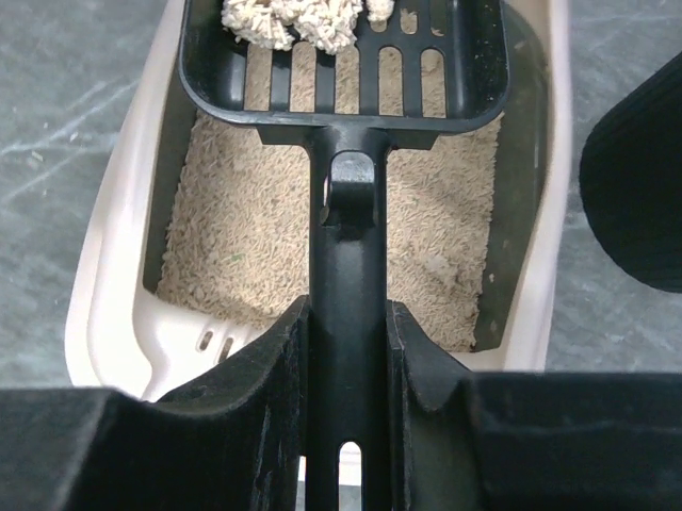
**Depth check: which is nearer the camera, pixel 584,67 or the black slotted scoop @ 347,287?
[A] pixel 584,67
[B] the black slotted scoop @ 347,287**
[B] the black slotted scoop @ 347,287

